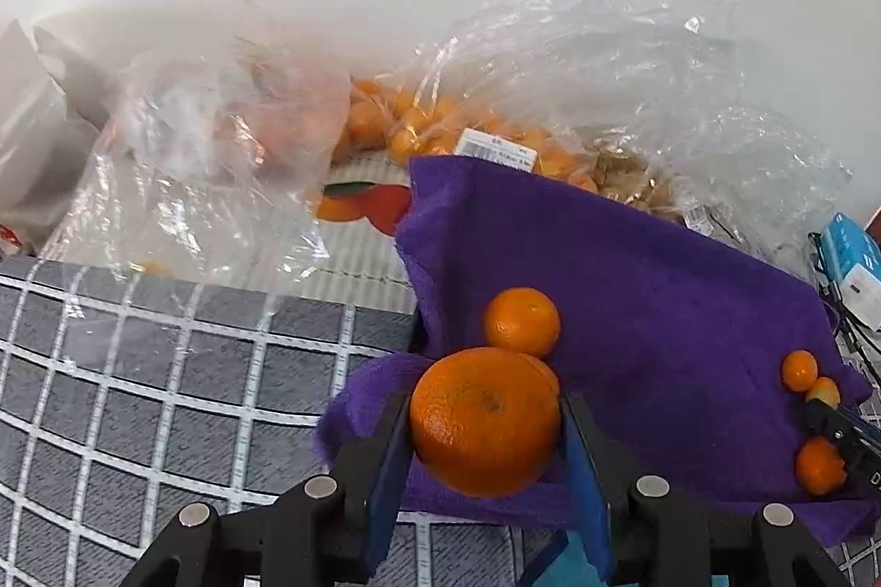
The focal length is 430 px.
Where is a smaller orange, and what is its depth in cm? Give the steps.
Location: (522, 321)
Opposite edges: (486, 310), (560, 330)
Apparent span = √((560 - 486)² + (330 - 310)²) = 77 px
Actual span ≈ 3.9 cm
Depth = focal length × actual span / apparent span = 430 × 3.9 / 77 = 21.8 cm
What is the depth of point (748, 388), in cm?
25.5
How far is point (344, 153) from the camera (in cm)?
30.3
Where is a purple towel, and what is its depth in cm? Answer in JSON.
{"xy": [669, 285], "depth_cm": 29.9}
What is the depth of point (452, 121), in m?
0.303
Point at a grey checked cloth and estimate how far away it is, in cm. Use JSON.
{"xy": [140, 404], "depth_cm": 15.4}
